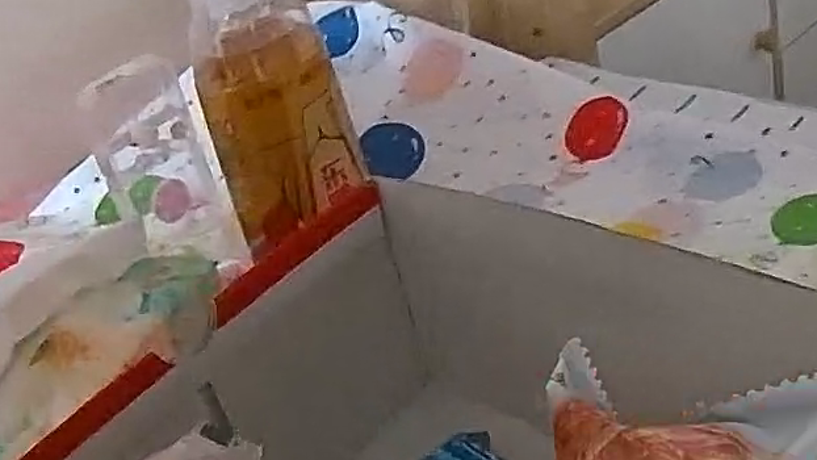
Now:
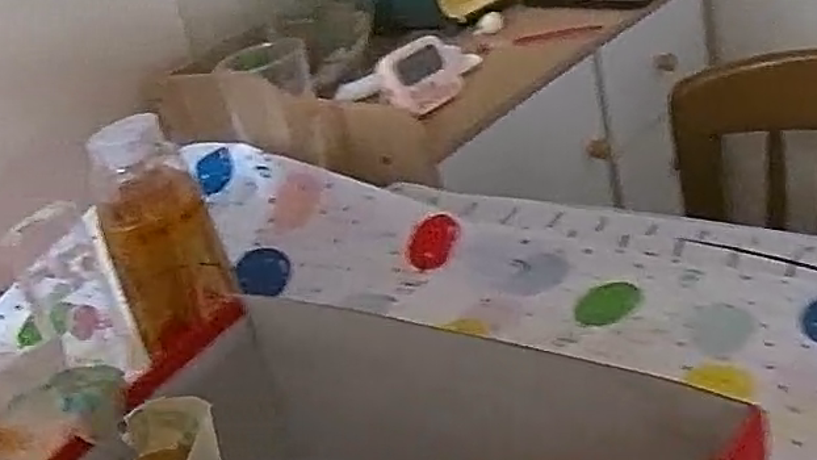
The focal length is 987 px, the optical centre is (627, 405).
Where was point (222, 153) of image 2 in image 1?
[347, 12]
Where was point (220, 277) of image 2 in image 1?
[343, 154]
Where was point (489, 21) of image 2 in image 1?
out of view
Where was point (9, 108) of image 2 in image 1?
out of view
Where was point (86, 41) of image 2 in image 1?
out of view
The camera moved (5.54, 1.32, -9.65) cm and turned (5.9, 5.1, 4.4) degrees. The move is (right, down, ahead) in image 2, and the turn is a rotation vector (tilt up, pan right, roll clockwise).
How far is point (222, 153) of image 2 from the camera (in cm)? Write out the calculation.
In image 1: (347, 12)
Lens distortion: too large to triangulate
Estimated depth ≈ 70.9 cm
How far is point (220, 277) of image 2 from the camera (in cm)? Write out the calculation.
In image 1: (343, 154)
Lens distortion: too large to triangulate
Estimated depth ≈ 53.1 cm
